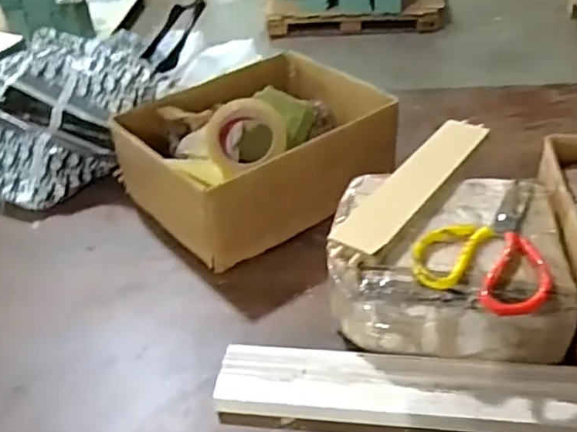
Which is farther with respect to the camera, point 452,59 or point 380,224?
point 452,59

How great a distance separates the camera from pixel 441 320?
23.11 inches

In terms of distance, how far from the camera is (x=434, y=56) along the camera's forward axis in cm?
266.9

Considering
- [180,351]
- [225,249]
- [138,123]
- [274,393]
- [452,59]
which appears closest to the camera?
[274,393]

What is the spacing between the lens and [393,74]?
2.62 meters

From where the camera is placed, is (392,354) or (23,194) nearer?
(392,354)

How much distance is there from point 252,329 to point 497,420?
0.27 meters

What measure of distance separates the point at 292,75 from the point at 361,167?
0.22 meters

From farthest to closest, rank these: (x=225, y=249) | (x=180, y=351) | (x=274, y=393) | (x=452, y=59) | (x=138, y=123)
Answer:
(x=452, y=59) → (x=138, y=123) → (x=225, y=249) → (x=180, y=351) → (x=274, y=393)

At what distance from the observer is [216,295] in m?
0.72

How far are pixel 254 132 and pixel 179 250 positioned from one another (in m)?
0.21

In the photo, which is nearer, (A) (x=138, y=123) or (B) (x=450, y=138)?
(B) (x=450, y=138)

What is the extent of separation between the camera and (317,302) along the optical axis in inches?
27.25

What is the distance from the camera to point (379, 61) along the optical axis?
2708 mm

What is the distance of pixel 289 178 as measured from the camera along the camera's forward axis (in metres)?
0.74

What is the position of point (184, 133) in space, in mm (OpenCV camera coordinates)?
(-142, -114, 837)

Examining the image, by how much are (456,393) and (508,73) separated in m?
2.40

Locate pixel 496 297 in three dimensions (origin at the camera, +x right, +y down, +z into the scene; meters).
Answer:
(0.189, 0.074, 0.565)

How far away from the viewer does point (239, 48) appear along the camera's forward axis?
0.91 metres

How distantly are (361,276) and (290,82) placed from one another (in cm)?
44.4

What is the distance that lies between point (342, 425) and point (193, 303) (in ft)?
0.76

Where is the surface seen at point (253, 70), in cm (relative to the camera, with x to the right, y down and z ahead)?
(-5.3, -22.3, 93.6)

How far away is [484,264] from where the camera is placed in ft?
1.93
